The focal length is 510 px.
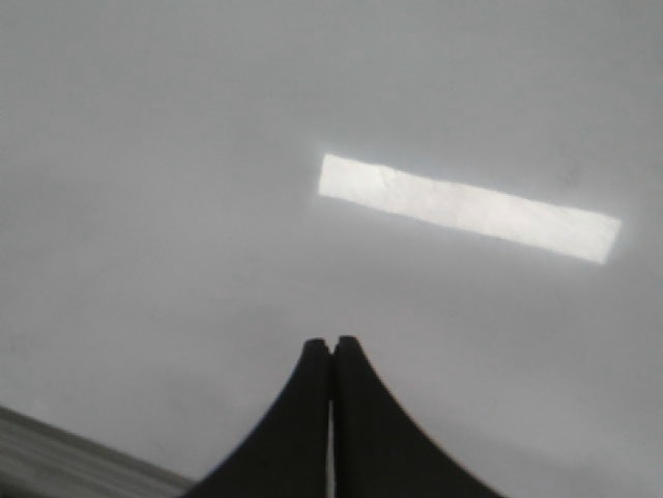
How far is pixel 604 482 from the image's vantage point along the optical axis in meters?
0.167

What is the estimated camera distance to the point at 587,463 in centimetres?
17.0

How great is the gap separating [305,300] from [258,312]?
0.055 ft

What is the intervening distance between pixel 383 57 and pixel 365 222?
0.071 metres

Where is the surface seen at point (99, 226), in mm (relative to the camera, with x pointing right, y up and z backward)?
(-86, 4, -186)

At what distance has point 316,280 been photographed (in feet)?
0.598

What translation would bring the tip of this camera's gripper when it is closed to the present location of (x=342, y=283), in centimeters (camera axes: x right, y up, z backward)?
(0.2, 1.5, -6.5)

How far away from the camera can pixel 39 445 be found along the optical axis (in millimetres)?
164

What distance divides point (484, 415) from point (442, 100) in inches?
4.67

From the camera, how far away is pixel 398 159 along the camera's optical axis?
0.196 m

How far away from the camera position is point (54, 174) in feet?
0.627

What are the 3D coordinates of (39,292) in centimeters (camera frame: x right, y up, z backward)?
(-10.3, -1.9, -17.8)

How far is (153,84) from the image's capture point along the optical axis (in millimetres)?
203

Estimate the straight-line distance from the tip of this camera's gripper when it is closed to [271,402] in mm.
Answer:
63

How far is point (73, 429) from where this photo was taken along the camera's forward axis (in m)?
0.166

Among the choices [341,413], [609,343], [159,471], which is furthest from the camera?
[609,343]

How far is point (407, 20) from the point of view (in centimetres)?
21.3

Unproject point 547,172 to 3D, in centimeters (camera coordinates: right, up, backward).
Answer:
(8.2, 2.5, -19.7)

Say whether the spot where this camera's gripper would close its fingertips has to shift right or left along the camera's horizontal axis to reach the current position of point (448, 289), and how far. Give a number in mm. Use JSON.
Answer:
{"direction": "right", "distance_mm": 40}

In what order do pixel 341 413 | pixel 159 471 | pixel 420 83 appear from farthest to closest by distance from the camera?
pixel 420 83 → pixel 159 471 → pixel 341 413

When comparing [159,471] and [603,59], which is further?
[603,59]

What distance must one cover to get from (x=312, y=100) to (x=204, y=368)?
109mm

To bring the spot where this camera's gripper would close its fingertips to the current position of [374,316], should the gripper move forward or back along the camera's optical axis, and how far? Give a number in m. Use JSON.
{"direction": "forward", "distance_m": 0.062}

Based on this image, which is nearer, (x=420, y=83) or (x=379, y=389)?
(x=379, y=389)

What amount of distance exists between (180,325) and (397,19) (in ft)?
0.492

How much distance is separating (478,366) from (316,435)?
11.4 cm

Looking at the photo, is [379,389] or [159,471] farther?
[159,471]
